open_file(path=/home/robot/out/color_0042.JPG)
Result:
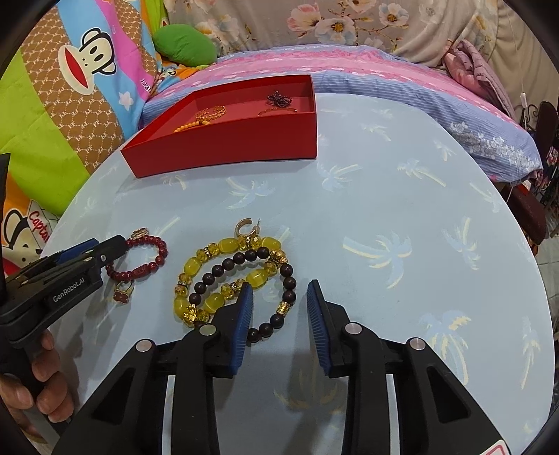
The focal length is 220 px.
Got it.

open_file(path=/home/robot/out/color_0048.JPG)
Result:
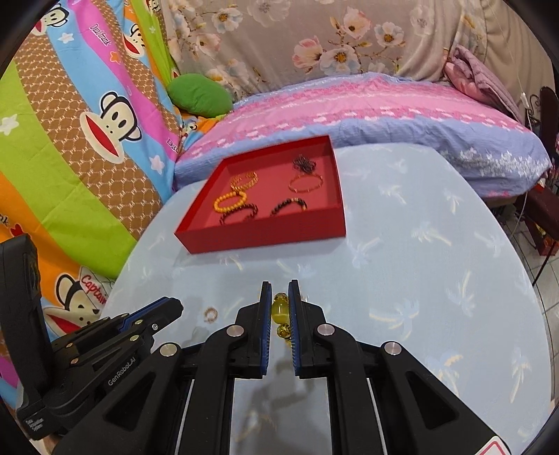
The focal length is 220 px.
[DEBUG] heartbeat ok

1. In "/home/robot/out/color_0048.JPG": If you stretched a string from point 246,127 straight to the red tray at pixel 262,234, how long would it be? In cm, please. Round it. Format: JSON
{"value_cm": 52}
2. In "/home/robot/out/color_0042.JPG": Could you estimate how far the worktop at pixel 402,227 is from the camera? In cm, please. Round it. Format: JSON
{"value_cm": 15}
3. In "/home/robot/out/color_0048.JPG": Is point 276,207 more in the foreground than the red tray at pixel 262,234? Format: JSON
{"value": false}
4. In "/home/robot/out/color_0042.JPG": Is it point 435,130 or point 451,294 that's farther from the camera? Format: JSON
{"value": "point 435,130"}
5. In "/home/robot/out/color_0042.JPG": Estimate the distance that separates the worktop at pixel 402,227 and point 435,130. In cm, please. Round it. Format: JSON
{"value_cm": 24}
